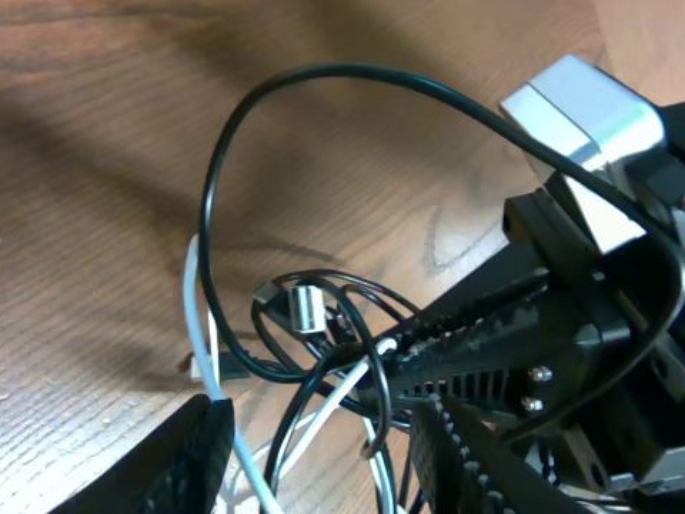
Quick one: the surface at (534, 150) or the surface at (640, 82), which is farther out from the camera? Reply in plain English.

The surface at (640, 82) is further.

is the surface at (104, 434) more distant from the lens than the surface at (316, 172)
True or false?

False

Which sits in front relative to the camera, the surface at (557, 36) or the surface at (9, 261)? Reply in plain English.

I'd say the surface at (9, 261).

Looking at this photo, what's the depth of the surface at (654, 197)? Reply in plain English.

4.2 in.

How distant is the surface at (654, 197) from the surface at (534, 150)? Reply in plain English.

Around 1.1 in.

